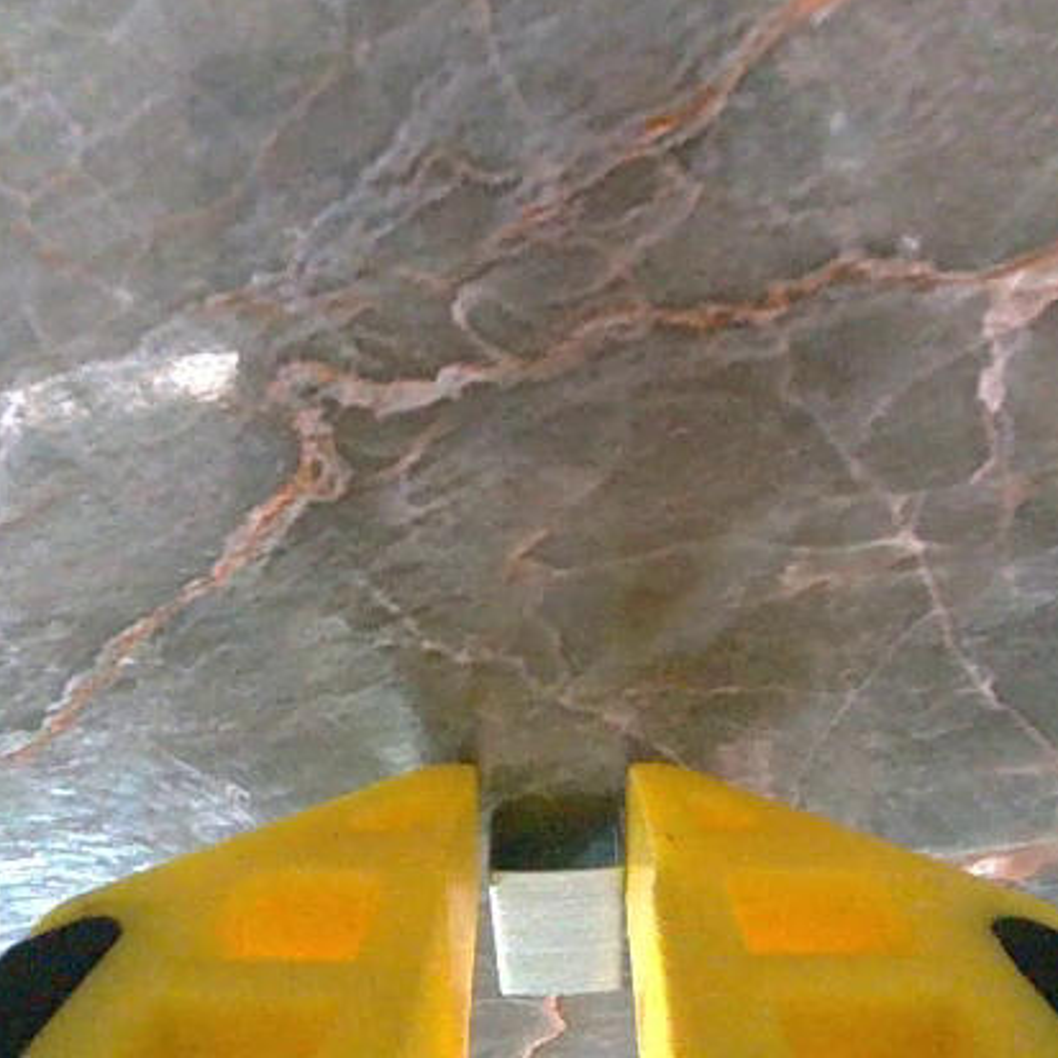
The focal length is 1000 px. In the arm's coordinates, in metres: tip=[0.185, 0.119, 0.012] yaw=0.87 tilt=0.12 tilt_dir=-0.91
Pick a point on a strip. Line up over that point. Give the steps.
Strip: at (557, 938)
Where the gripper would land: (557, 811)
Gap right in the picture ≈ 0.000 m
Gap up in the picture ≈ -0.012 m
Picture right, in the arm's axes = (cos(yaw), sin(yaw)) = (cos(0.87), sin(0.87)) = (0.645, 0.764)
Picture up, in the arm's axes = (-sin(yaw), cos(yaw)) = (-0.764, 0.645)
Move = gap right × picture right + gap up × picture up = 0.000 × (0.645, 0.764) + (-0.012) × (-0.764, 0.645) = (0.009, -0.008) m
Target = tip + move = (0.185, 0.119) + (0.009, -0.008) = (0.194, 0.111) m
Distance to move = √(0.009² + (-0.008)²) = 0.012 m
Lined up before the move (within 0.02 m)? 0.012 < 0.02, so yes
